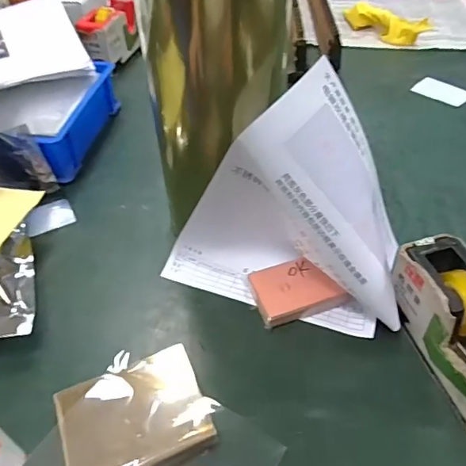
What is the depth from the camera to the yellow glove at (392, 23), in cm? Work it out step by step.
Edge pixels: (346, 9), (430, 30)
True size across the line of sight: about 15.7 cm
Apparent size = sqrt((430 - 346)^2 + (30 - 9)^2) = 87 px
Focal length: about 480 px
Depth = focal length * true size / apparent size = 480 * 15.7 / 87 = 86.6 cm
